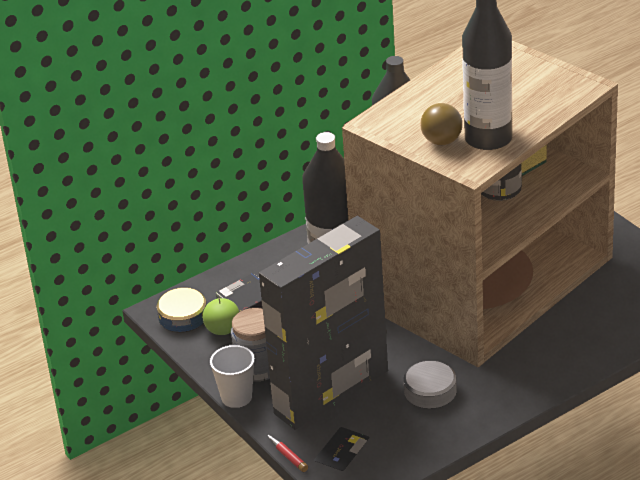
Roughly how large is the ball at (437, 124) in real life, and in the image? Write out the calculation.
Actual span: about 6.6 cm
Edge pixels: (420, 124), (462, 124)
Span in pixels = 462 - 420 = 42 px
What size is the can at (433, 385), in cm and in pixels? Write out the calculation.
Actual span: about 8.2 cm
Edge pixels: (404, 385), (455, 385)
Span in pixels = 455 - 404 = 51 px
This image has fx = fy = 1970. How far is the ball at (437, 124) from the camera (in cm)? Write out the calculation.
Distance from the camera = focal length * actual span / span in pixels = 1970 * 6.6 / 42 = 309.6 cm
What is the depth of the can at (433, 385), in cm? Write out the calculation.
Distance from the camera = focal length * actual span / span in pixels = 1970 * 8.2 / 51 = 316.7 cm
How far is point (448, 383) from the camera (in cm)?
315.5
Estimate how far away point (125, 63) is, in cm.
360.8
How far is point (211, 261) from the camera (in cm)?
398.2
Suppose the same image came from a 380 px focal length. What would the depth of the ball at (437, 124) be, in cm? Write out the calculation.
Distance from the camera = focal length * actual span / span in pixels = 380 * 6.6 / 42 = 59.7 cm
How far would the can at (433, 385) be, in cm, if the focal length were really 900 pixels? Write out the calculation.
Distance from the camera = focal length * actual span / span in pixels = 900 * 8.2 / 51 = 144.7 cm
